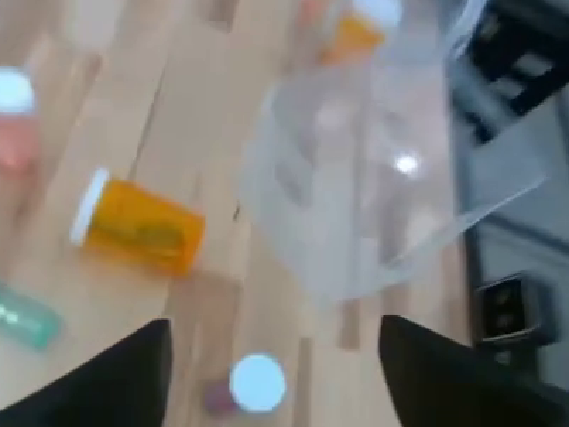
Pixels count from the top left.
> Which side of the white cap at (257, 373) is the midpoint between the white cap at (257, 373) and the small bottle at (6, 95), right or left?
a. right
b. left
b
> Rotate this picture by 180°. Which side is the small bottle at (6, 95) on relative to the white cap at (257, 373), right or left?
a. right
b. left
a
